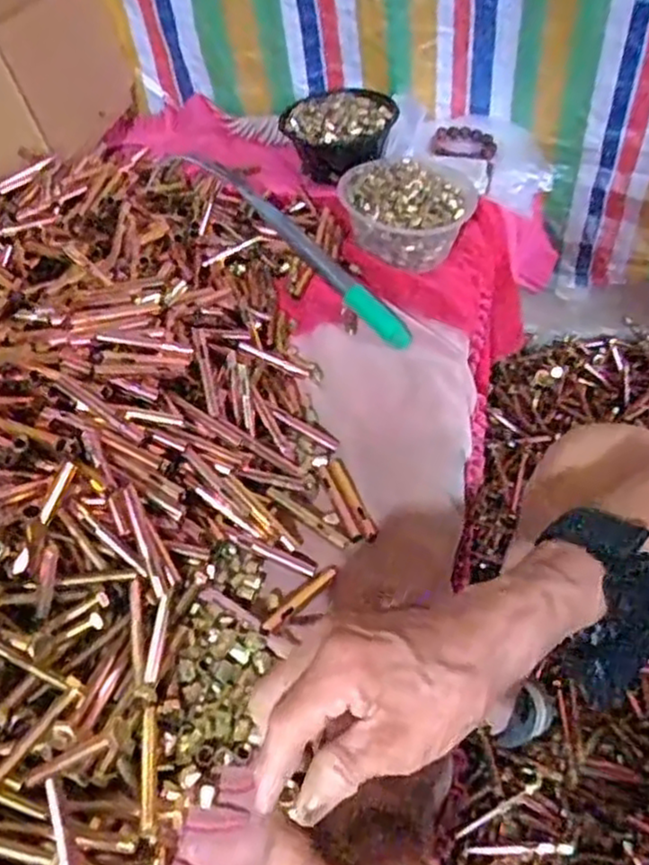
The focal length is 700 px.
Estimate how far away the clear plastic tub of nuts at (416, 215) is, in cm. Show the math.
Opposite edges: (338, 196), (479, 197)
Real size ≈ 17.2 cm
Apparent size = √((479 - 338)² + (197 - 196)²) = 141 px
Distance = focal length · real size / apparent size = 700 · 17.2 / 141 = 85.4 cm
